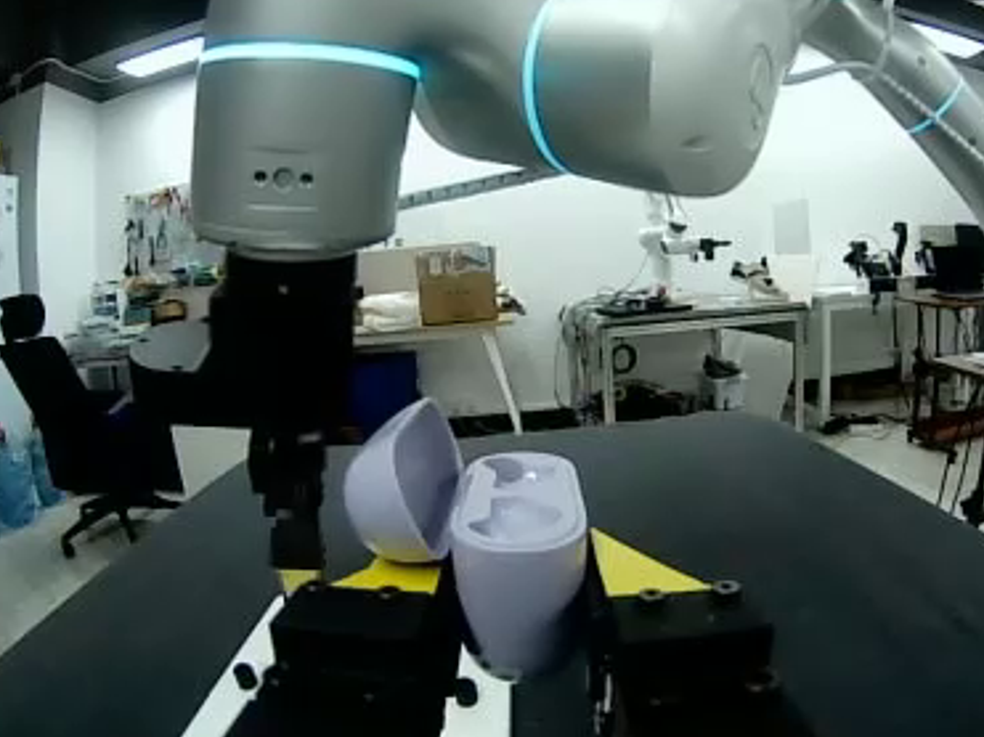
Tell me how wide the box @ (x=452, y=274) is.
approx. 0.35 m
